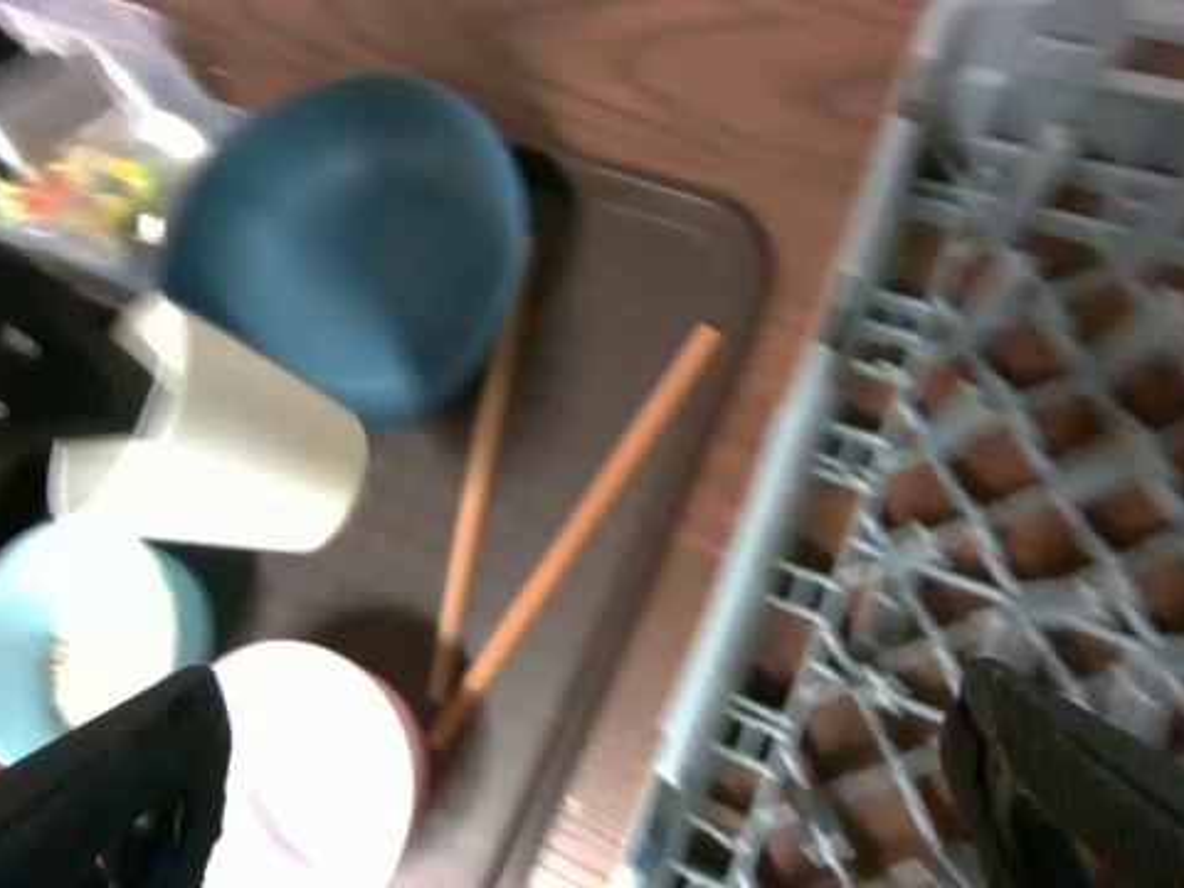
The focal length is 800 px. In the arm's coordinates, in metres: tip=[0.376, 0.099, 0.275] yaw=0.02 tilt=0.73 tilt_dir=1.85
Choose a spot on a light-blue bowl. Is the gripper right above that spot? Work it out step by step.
Light-blue bowl: at (75, 580)
Going straight down, the gripper lands at: (699, 691)
Error right in the image ≈ -0.329 m
Error up in the image ≈ 0.048 m
Image right, in the arm's axes = (cos(yaw), sin(yaw)) = (cos(0.02), sin(0.02)) = (1.000, 0.020)
Image up, in the arm's axes = (-sin(yaw), cos(yaw)) = (-0.020, 1.000)
Move = error right × image right + error up × image up = -0.329 × (1.000, 0.020) + 0.048 × (-0.020, 1.000) = (-0.330, 0.041) m
New position = tip + move = (0.376, 0.099) + (-0.330, 0.041) = (0.046, 0.140) m
Length of the move = √((-0.330)² + 0.041²) = 0.333 m
Lined up (within 0.02 m)? 0.333 ≥ 0.02, so no
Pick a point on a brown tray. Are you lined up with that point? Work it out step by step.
Brown tray: at (649, 250)
Going straight down, the gripper lands at: (699, 691)
Error right in the image ≈ -0.027 m
Error up in the image ≈ 0.218 m
Image right, in the arm's axes = (cos(yaw), sin(yaw)) = (cos(0.02), sin(0.02)) = (1.000, 0.020)
Image up, in the arm's axes = (-sin(yaw), cos(yaw)) = (-0.020, 1.000)
Move = error right × image right + error up × image up = -0.027 × (1.000, 0.020) + 0.218 × (-0.020, 1.000) = (-0.031, 0.217) m
New position = tip + move = (0.376, 0.099) + (-0.031, 0.217) = (0.345, 0.316) m
Length of the move = √((-0.031)² + 0.217²) = 0.219 m
Lined up (within 0.02 m)? 0.219 ≥ 0.02, so no
